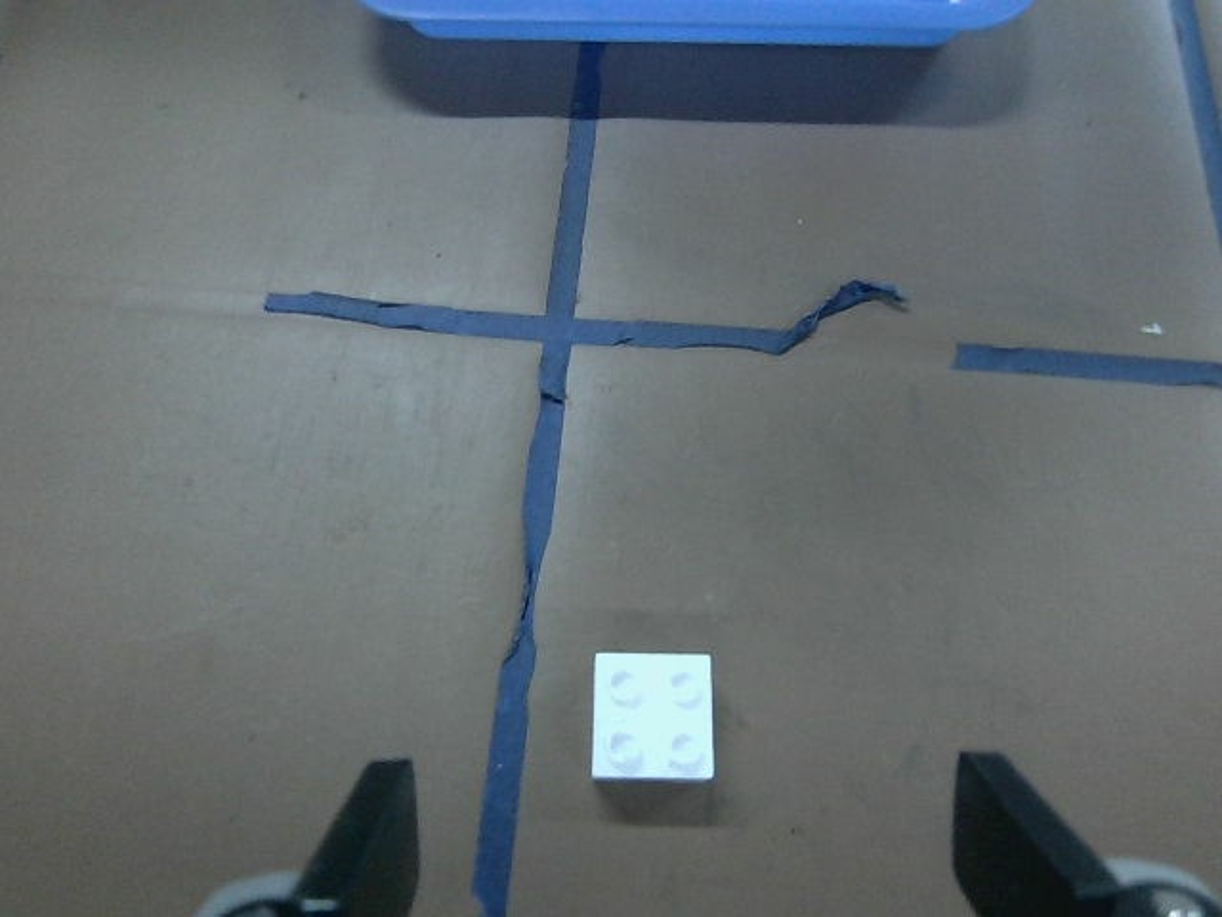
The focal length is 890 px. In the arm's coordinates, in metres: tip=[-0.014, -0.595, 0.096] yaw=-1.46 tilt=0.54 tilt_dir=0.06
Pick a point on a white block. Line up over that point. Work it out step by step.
White block: pixel (652, 696)
Where the gripper would land: (652, 808)
Error right in the image ~ 0.000 m
Error up in the image ~ 0.027 m
Image right, in the arm's axes = (cos(yaw), sin(yaw)) = (cos(-1.46), sin(-1.46)) = (0.111, -0.994)
Image up, in the arm's axes = (-sin(yaw), cos(yaw)) = (0.994, 0.111)
Move = error right * image right + error up * image up = 0.000 * (0.111, -0.994) + 0.027 * (0.994, 0.111) = (0.027, 0.003) m
Goal = tip + move = (-0.014, -0.595) + (0.027, 0.003) = (0.013, -0.592) m
Distance to move = sqrt(0.027**2 + 0.003**2) = 0.027 m
Already lined up (within 0.02 m)? 0.027 >= 0.02, so no
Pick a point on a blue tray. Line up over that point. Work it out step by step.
Blue tray: pixel (736, 29)
Where the gripper would land: (652, 808)
Error right in the image ~ 0.039 m
Error up in the image ~ 0.261 m
Image right, in the arm's axes = (cos(yaw), sin(yaw)) = (cos(-1.46), sin(-1.46)) = (0.111, -0.994)
Image up, in the arm's axes = (-sin(yaw), cos(yaw)) = (0.994, 0.111)
Move = error right * image right + error up * image up = 0.039 * (0.111, -0.994) + 0.261 * (0.994, 0.111) = (0.264, -0.010) m
Goal = tip + move = (-0.014, -0.595) + (0.264, -0.010) = (0.250, -0.605) m
Distance to move = sqrt(0.264**2 + (-0.010)**2) = 0.264 m
Already lined up (within 0.02 m)? 0.264 >= 0.02, so no
